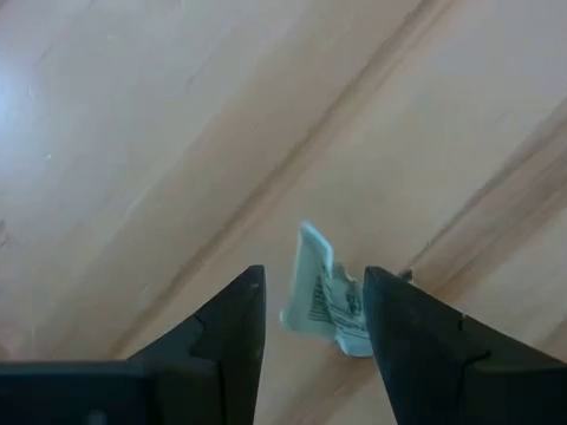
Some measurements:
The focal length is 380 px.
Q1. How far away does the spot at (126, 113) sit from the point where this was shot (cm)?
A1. 14.9 centimetres

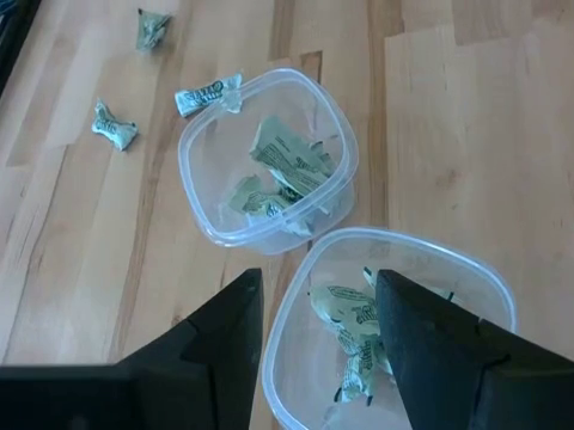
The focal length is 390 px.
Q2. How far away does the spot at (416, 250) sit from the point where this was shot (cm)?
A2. 20.3 centimetres

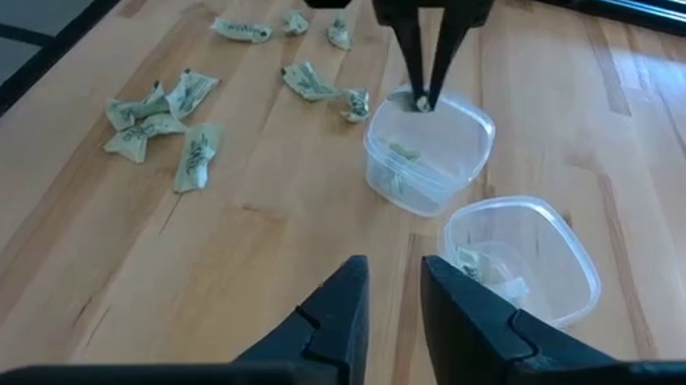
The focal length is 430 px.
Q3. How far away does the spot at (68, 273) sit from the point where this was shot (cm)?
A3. 26.6 centimetres

